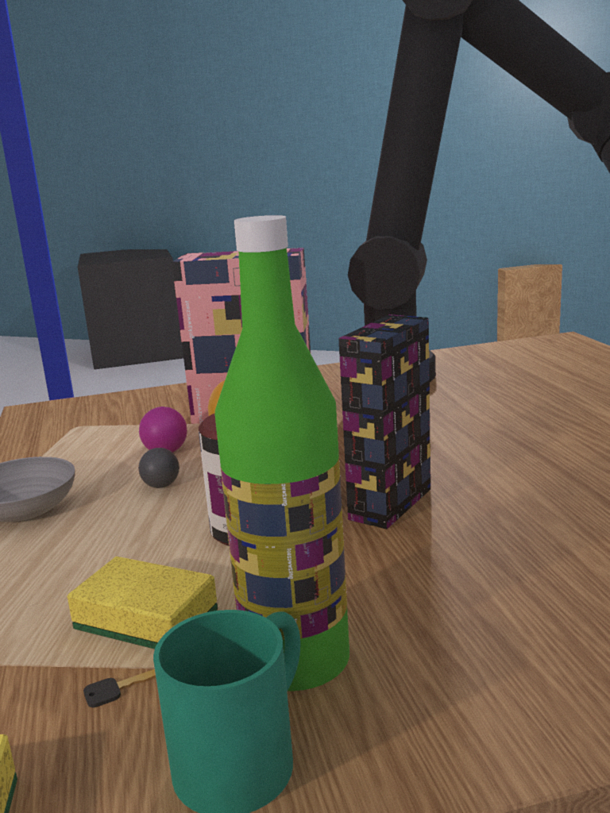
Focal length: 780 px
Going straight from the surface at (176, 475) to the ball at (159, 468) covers 0.025 meters.
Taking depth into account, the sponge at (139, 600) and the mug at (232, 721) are 0.189 meters apart.
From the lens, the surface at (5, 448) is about 0.979 meters away.
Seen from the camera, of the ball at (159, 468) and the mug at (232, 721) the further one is the ball.
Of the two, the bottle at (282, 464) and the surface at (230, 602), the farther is the surface at (230, 602).
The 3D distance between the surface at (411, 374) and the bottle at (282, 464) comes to 0.284 meters.
